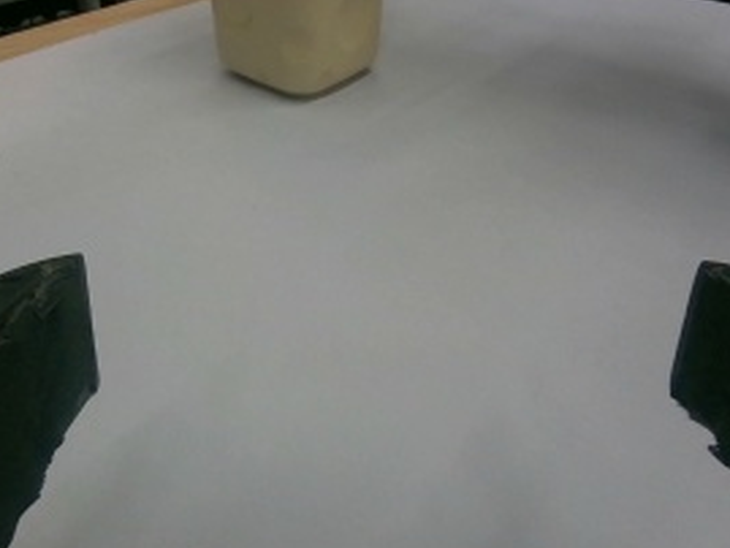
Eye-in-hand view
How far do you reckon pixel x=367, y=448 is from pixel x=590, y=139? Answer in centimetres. 22.9
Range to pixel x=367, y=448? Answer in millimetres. 175
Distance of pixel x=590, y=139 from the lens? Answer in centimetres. 32.5
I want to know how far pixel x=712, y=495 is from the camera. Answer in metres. 0.173
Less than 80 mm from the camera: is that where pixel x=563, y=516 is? no
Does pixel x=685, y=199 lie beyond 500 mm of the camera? no
